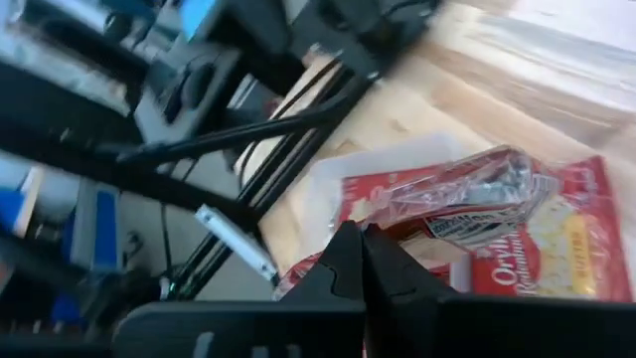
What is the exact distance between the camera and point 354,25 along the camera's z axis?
447mm

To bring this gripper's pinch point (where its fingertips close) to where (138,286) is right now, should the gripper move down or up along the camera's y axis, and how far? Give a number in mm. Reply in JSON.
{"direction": "down", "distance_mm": 170}

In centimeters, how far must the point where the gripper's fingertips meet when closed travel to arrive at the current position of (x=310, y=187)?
38.7

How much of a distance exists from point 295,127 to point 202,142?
140mm

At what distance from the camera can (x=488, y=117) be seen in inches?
14.92

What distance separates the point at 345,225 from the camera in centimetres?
10.0

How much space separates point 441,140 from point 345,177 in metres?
0.133

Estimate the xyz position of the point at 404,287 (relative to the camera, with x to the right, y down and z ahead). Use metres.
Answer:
(0.017, 0.021, 0.063)

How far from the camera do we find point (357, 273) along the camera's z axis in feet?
0.223

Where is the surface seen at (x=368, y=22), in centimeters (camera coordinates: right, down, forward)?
(6.9, -22.0, 44.6)

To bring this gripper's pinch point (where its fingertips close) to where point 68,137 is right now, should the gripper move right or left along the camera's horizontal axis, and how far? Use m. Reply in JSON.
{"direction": "left", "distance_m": 0.292}

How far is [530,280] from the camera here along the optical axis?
26.8 cm

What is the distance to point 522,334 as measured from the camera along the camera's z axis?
0.034 metres

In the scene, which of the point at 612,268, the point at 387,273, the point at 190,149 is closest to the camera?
the point at 387,273

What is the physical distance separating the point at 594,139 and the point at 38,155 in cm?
56.5

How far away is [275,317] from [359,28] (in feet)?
1.570

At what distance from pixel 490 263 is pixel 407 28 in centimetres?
34.4

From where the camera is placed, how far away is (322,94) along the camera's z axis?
54.0 cm

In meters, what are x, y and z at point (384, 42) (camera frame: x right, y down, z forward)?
(0.095, -0.201, 0.467)

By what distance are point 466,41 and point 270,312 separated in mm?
492

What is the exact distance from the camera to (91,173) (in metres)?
0.375

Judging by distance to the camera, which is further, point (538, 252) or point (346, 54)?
point (346, 54)

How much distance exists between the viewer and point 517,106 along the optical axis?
363 millimetres

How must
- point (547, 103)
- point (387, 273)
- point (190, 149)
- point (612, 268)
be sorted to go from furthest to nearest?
point (190, 149)
point (547, 103)
point (612, 268)
point (387, 273)

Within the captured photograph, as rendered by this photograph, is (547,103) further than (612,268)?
Yes

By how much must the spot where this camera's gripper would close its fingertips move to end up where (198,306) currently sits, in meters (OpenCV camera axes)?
(-0.024, -0.005, -0.074)

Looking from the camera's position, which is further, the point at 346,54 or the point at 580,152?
the point at 346,54
